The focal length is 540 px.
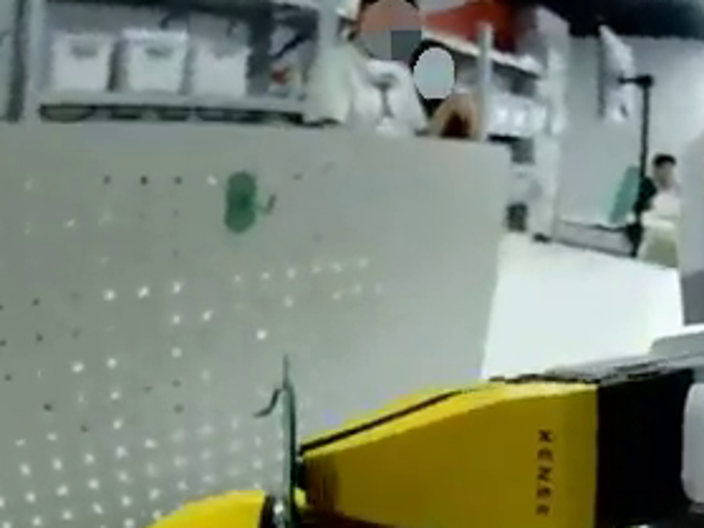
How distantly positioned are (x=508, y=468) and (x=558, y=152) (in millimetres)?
5407

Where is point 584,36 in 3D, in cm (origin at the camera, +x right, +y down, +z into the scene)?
(250.2, -229.4, 488.6)

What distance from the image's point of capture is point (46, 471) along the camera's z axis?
12.94 inches

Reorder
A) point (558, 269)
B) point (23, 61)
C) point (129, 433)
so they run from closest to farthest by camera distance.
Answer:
point (129, 433)
point (558, 269)
point (23, 61)

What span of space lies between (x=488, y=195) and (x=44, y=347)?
0.490m

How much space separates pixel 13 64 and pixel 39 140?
2564 millimetres

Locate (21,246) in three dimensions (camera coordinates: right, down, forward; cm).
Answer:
(-20.3, -0.9, 28.7)

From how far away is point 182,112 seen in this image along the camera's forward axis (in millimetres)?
2419

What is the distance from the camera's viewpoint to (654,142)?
4.815m

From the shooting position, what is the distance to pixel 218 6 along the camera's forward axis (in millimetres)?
2566

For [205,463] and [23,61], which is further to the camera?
[23,61]

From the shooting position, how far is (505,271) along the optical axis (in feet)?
5.188

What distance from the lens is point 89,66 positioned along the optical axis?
6.220 ft

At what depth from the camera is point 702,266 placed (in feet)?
0.460

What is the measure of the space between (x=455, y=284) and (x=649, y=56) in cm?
558.7

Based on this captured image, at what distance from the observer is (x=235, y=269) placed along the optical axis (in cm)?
40.1

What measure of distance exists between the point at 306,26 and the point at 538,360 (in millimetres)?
2728

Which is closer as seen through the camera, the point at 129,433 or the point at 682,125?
the point at 129,433

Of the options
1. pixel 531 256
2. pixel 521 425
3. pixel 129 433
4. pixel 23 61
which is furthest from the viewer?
pixel 23 61

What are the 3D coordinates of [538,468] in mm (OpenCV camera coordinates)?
(29, 31, 74)

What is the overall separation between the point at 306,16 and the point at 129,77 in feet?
4.164

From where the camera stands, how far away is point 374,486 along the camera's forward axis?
0.259 feet

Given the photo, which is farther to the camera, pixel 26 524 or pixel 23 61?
pixel 23 61
